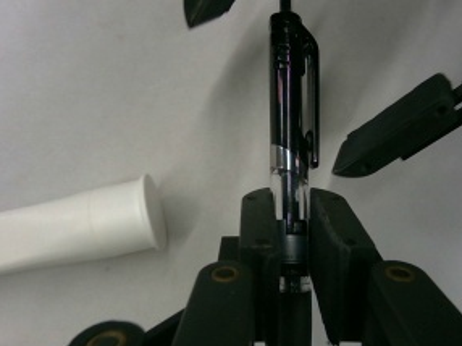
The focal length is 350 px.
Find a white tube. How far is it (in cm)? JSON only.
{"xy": [41, 235], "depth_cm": 11.3}
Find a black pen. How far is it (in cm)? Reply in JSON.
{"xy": [291, 122], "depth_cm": 9.2}
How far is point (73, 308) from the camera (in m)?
0.133
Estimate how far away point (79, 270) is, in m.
0.134
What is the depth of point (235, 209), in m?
0.143
